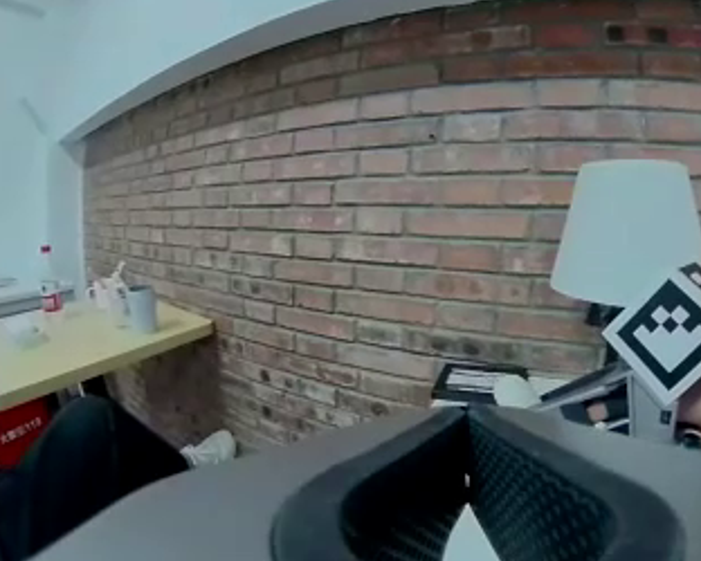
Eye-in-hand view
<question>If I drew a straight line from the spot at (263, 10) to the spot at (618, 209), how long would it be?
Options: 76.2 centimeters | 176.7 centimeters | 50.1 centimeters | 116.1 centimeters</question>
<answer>76.2 centimeters</answer>
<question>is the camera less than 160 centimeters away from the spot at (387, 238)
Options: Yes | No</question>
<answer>Yes</answer>
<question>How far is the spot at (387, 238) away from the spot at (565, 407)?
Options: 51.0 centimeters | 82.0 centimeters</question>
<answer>51.0 centimeters</answer>
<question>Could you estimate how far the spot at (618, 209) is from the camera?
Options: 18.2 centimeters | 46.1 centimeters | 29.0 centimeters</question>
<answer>29.0 centimeters</answer>
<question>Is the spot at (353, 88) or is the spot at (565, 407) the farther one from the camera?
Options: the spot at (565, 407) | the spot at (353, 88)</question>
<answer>the spot at (353, 88)</answer>
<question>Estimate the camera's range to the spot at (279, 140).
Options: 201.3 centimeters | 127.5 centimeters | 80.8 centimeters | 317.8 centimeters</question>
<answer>80.8 centimeters</answer>
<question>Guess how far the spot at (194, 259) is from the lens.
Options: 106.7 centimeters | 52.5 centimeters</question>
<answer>106.7 centimeters</answer>
